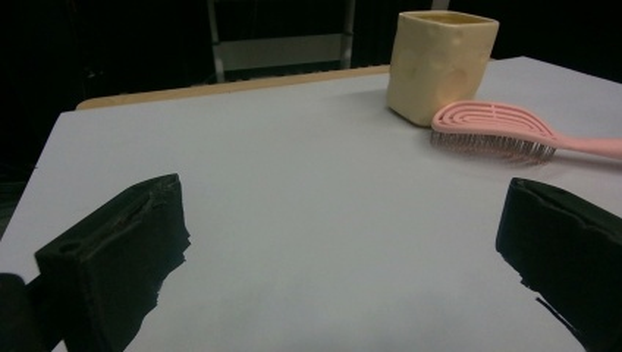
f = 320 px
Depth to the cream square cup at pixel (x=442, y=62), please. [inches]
12.5 inches
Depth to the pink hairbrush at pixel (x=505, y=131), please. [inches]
11.6 inches
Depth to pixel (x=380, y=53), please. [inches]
82.9 inches
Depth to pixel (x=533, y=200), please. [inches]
3.0 inches
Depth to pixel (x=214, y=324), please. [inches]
6.7 inches
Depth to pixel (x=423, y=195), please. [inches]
10.4 inches
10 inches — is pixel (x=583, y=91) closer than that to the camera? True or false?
false
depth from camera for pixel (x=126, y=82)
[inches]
62.3 inches
